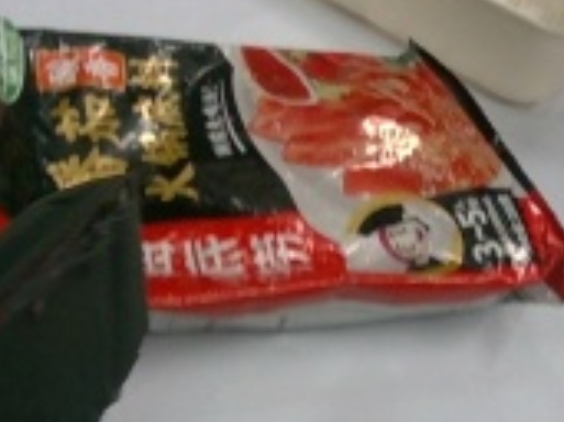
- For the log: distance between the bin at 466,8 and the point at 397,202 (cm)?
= 15.2
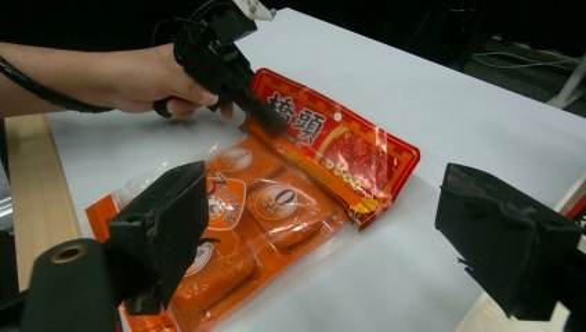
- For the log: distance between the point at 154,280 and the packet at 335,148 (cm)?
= 23.4
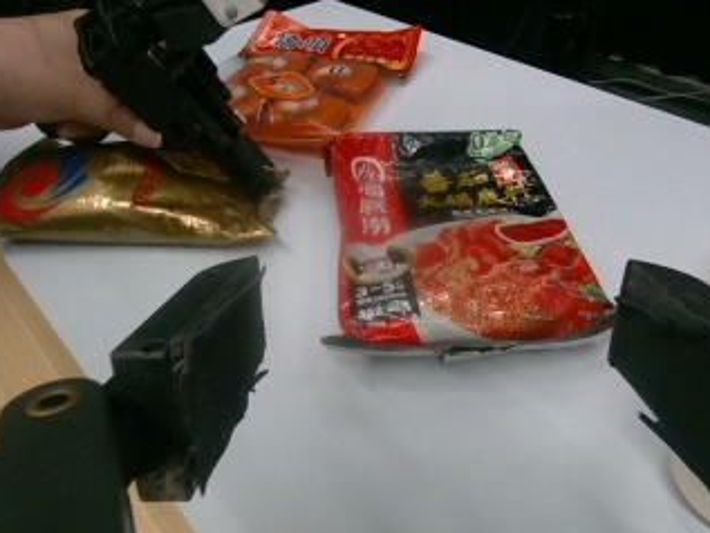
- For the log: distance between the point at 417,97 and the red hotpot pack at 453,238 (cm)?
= 24.3
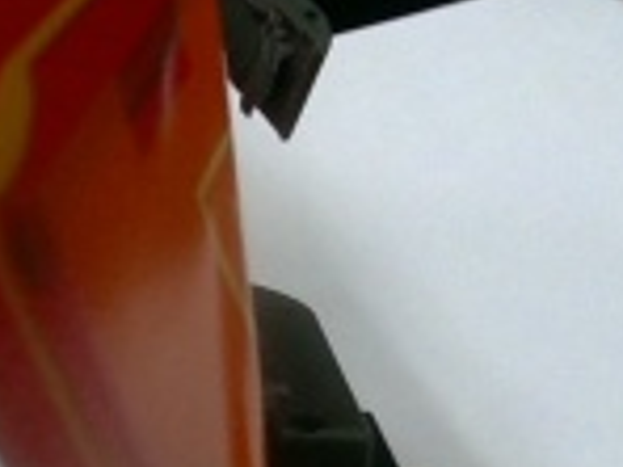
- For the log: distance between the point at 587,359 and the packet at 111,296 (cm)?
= 37.6
